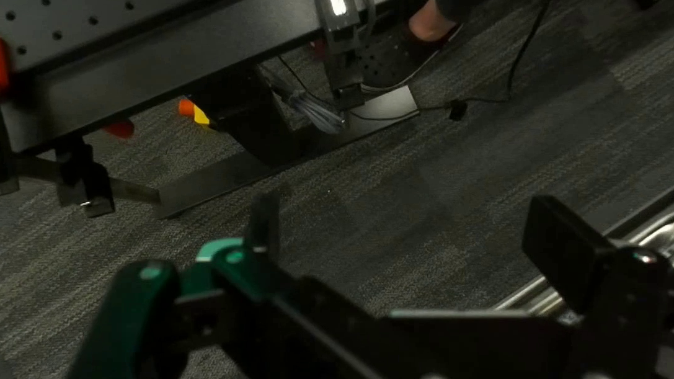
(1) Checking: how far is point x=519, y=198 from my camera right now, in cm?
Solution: Roughly 117.0 cm.
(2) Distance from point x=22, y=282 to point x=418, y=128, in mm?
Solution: I get 1120 mm.
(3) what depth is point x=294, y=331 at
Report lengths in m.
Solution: 0.088 m, roughly.
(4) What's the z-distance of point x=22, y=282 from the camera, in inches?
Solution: About 46.2 in.
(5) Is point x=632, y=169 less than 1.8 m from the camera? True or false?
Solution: True.
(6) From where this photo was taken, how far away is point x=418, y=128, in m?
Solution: 1.209 m or so.
